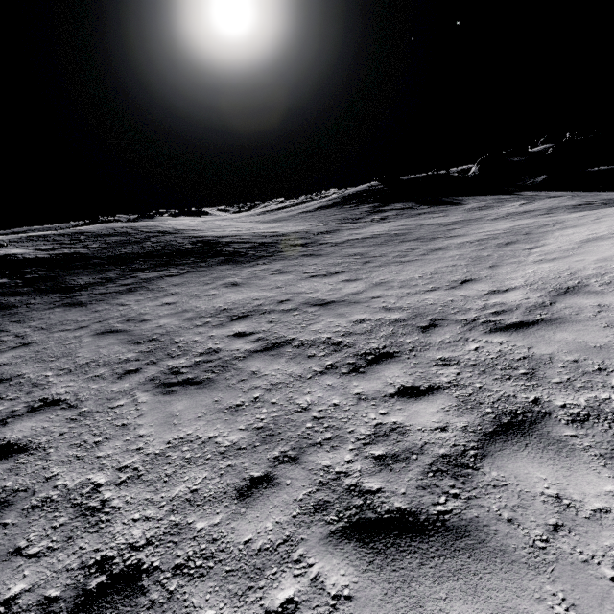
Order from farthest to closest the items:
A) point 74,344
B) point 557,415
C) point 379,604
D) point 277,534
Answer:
1. point 74,344
2. point 557,415
3. point 277,534
4. point 379,604

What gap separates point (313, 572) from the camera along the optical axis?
233 cm

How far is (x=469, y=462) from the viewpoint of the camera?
2.94 m

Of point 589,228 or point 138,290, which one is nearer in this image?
point 589,228

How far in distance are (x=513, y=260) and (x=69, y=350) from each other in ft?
38.8

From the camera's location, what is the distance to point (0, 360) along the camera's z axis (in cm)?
740

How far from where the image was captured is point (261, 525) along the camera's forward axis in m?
2.77

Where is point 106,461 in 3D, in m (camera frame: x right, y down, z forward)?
(-2.50, 1.94, 3.84)

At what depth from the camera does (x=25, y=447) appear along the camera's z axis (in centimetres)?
437

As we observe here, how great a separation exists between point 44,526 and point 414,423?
4048mm

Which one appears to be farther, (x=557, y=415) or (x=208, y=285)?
(x=208, y=285)

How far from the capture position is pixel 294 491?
3039mm

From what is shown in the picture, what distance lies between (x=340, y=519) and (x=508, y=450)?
1758 mm

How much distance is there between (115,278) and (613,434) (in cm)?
1578

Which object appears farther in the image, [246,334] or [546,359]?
[246,334]

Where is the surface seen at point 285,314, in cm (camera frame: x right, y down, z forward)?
(-55, 18, 778)

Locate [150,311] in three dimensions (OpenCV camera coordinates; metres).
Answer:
(-4.77, 0.13, 9.34)

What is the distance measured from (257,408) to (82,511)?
213 cm

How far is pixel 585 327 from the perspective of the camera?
4543 mm

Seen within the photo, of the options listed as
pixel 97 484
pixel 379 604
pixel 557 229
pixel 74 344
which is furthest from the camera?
pixel 557 229

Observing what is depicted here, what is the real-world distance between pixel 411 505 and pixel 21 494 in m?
4.33

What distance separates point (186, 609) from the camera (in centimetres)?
227

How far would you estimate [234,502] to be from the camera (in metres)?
3.03
